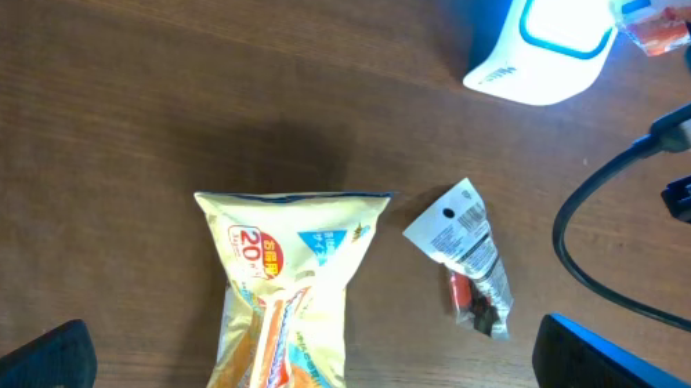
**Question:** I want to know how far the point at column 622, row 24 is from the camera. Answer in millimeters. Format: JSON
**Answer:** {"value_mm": 244}

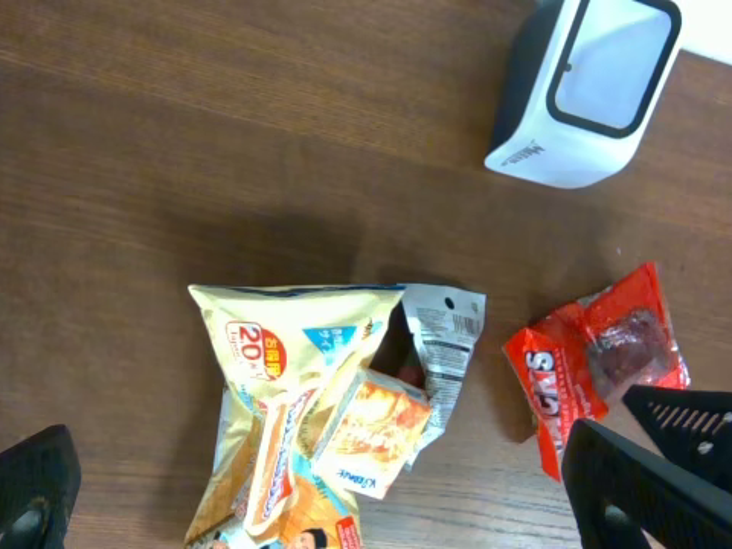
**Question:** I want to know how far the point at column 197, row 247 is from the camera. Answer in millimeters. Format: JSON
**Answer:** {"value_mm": 329}

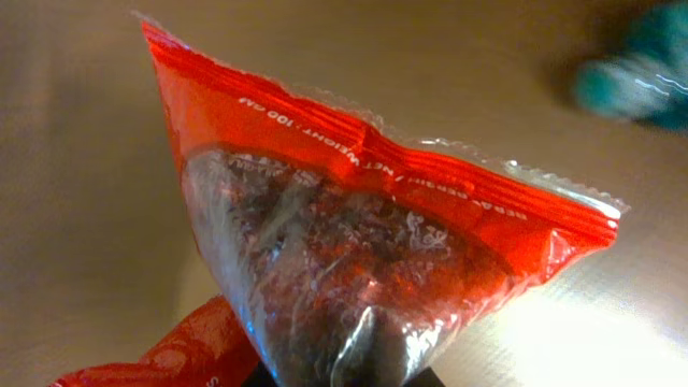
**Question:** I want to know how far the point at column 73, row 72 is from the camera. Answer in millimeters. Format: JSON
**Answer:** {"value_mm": 213}

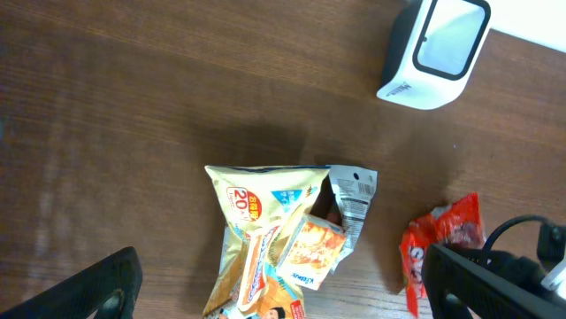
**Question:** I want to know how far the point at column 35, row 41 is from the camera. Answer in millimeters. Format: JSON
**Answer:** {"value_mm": 300}

